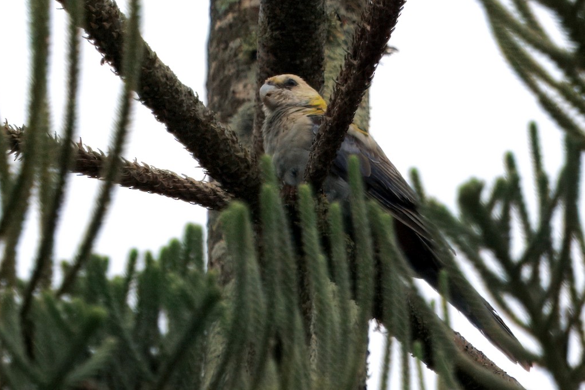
The actual length of the bird is close to 29 centimeters.
The depth of the bird is 94 centimeters.
